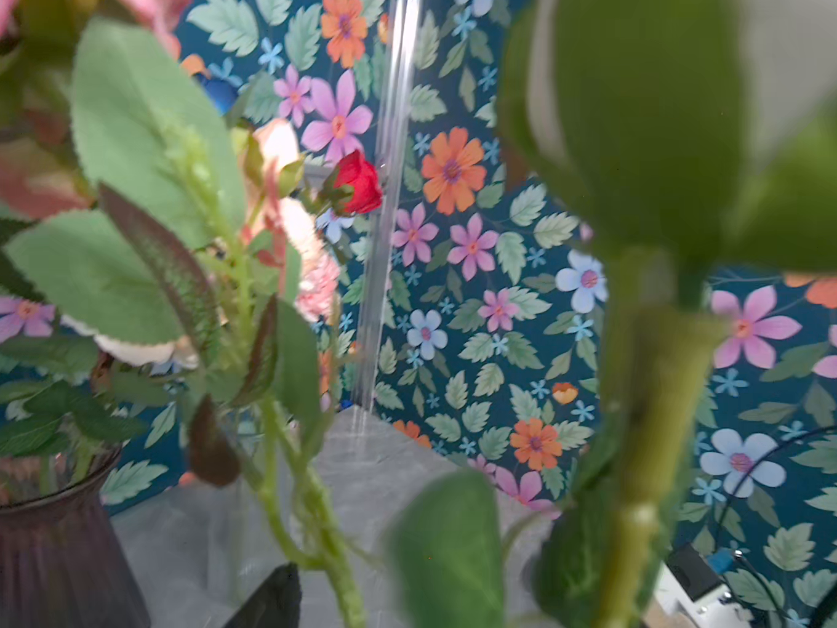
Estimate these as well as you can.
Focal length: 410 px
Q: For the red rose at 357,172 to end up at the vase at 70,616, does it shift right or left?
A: left
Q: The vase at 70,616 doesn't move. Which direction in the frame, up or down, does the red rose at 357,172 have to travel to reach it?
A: down
